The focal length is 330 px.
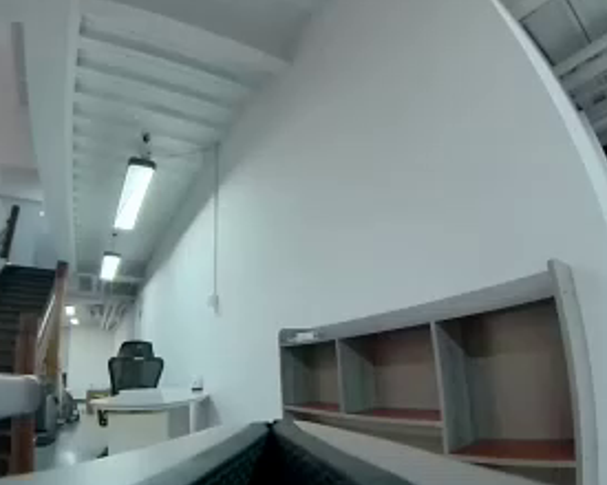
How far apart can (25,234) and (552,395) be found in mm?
6814

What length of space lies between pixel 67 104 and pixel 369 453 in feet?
7.797

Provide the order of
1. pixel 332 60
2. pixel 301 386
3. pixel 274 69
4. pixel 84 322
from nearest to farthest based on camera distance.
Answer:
pixel 301 386
pixel 332 60
pixel 274 69
pixel 84 322

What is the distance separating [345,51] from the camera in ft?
4.172

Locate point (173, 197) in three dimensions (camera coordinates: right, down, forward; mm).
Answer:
(-1283, -460, 3129)

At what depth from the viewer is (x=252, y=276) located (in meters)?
1.643

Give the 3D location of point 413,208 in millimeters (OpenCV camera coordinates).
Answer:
(302, -95, 894)

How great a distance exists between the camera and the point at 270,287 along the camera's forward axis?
4.881ft

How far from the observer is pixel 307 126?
1.426 meters

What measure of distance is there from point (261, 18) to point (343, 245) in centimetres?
131.5

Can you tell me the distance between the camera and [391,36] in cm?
105.0

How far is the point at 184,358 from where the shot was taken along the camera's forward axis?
2397mm

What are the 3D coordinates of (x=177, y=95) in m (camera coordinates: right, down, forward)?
(-0.809, -0.974, 1.999)

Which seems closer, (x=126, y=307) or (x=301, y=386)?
(x=301, y=386)

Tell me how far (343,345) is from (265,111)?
1442 millimetres

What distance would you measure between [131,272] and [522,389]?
15.779ft

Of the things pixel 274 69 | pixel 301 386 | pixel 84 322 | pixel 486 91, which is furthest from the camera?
pixel 84 322

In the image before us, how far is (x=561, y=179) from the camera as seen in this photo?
1.906 ft

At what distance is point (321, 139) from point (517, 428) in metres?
1.160

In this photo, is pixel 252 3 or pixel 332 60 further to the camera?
pixel 252 3

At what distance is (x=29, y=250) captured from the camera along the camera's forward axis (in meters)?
4.722

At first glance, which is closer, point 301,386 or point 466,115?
point 466,115

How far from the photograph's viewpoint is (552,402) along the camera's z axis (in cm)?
51.9
